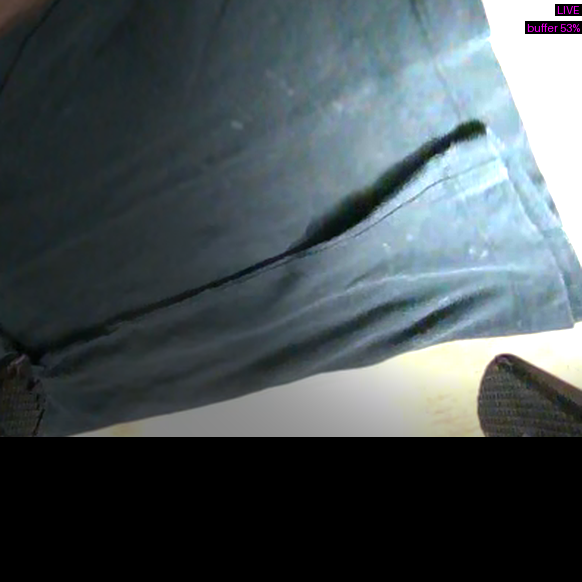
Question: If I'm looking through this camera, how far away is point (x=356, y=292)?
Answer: About 27 cm

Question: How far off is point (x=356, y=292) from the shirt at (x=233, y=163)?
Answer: About 10 cm

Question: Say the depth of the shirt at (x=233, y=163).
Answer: About 25 cm

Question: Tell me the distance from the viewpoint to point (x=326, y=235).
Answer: About 26 cm

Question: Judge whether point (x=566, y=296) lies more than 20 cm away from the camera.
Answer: Yes

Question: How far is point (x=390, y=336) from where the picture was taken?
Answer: About 28 cm

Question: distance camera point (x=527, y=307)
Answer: About 25 cm

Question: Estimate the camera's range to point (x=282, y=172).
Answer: About 25 cm

